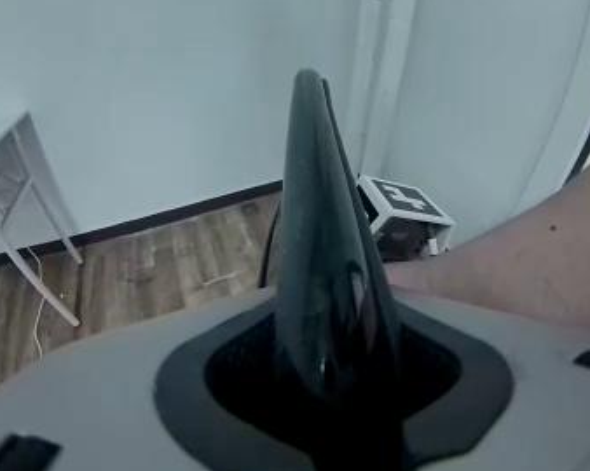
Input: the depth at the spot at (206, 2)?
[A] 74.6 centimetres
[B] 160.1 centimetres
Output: [A] 74.6 centimetres
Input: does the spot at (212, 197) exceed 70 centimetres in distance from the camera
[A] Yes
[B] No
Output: [A] Yes
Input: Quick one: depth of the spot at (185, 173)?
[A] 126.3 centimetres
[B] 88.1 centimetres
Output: [A] 126.3 centimetres
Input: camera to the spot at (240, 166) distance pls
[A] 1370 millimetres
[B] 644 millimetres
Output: [A] 1370 millimetres
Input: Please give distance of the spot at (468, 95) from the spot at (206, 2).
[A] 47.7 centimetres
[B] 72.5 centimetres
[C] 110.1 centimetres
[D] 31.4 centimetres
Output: [C] 110.1 centimetres
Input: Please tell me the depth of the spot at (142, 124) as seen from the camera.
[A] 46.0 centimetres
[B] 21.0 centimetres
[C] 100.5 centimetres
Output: [C] 100.5 centimetres
